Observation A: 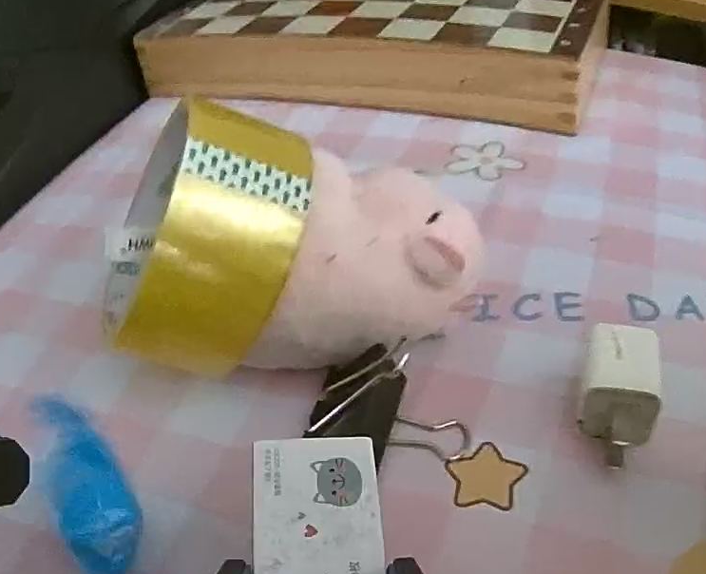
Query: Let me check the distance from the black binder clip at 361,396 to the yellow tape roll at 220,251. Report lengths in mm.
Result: 68 millimetres
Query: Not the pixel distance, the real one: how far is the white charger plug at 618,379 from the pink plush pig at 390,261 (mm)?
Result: 78 millimetres
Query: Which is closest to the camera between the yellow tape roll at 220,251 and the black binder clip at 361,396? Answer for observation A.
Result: The yellow tape roll
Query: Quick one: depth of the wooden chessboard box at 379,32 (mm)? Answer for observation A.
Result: 376 millimetres
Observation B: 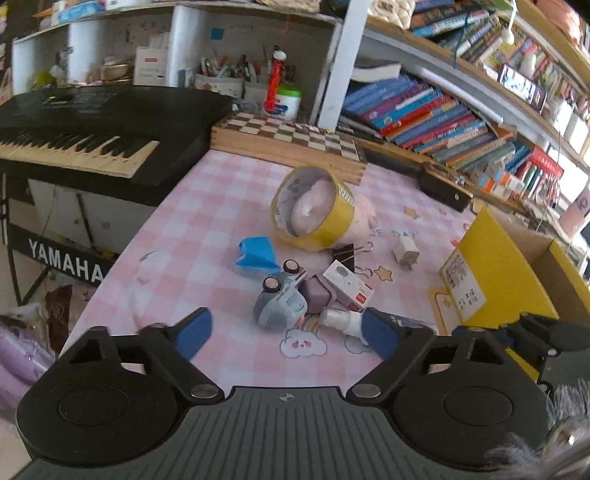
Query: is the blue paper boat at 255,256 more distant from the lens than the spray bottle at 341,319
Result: Yes
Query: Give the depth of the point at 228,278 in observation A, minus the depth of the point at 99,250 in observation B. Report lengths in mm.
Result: -786 millimetres
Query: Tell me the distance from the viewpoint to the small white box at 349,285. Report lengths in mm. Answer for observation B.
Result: 265 millimetres
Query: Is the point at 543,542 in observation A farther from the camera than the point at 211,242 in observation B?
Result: No
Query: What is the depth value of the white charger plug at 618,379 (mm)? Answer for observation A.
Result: 201 millimetres
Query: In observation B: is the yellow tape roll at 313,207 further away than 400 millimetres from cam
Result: No
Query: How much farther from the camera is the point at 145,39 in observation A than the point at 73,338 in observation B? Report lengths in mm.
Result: 260 millimetres
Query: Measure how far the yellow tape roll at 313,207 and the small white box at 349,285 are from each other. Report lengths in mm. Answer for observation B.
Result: 84 millimetres
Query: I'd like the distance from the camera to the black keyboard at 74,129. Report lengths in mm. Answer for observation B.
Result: 404 millimetres
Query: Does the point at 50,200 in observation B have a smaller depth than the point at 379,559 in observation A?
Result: No
